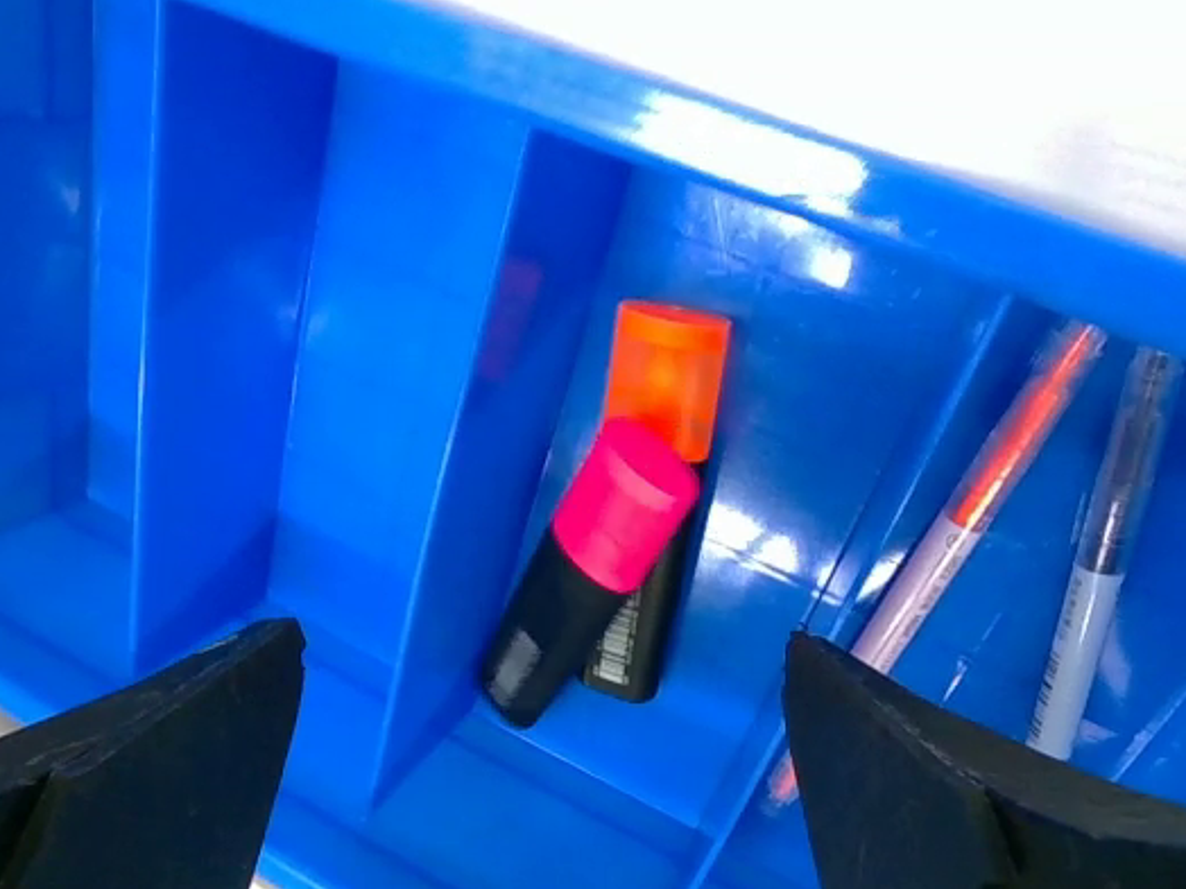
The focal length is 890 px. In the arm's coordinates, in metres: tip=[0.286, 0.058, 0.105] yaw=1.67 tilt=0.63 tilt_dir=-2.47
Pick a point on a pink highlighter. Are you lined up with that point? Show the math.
Pink highlighter: at (630, 496)
Going straight down, the gripper lands at: (649, 532)
Offset right in the picture ~ -0.004 m
Offset up in the picture ~ 0.008 m
Picture right, in the arm's axes = (cos(yaw), sin(yaw)) = (cos(1.67), sin(1.67)) = (-0.099, 0.995)
Picture up, in the arm's axes = (-sin(yaw), cos(yaw)) = (-0.995, -0.099)
Move = offset right * picture right + offset up * picture up = -0.004 * (-0.099, 0.995) + 0.008 * (-0.995, -0.099) = (-0.008, -0.005) m
Goal = tip + move = (0.286, 0.058) + (-0.008, -0.005) = (0.278, 0.053) m
Distance to move = sqrt((-0.008)**2 + (-0.005)**2) = 0.009 m
Lined up (within 0.02 m)? 0.009 < 0.02, so yes
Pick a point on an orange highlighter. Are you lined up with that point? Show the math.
Orange highlighter: at (671, 349)
Going straight down, the gripper lands at: (649, 532)
Offset right in the picture ~ 0.001 m
Offset up in the picture ~ 0.040 m
Picture right, in the arm's axes = (cos(yaw), sin(yaw)) = (cos(1.67), sin(1.67)) = (-0.099, 0.995)
Picture up, in the arm's axes = (-sin(yaw), cos(yaw)) = (-0.995, -0.099)
Move = offset right * picture right + offset up * picture up = 0.001 * (-0.099, 0.995) + 0.040 * (-0.995, -0.099) = (-0.040, -0.003) m
Goal = tip + move = (0.286, 0.058) + (-0.040, -0.003) = (0.246, 0.055) m
Distance to move = sqrt((-0.040)**2 + (-0.003)**2) = 0.040 m
Lined up (within 0.02 m)? 0.040 >= 0.02, so no
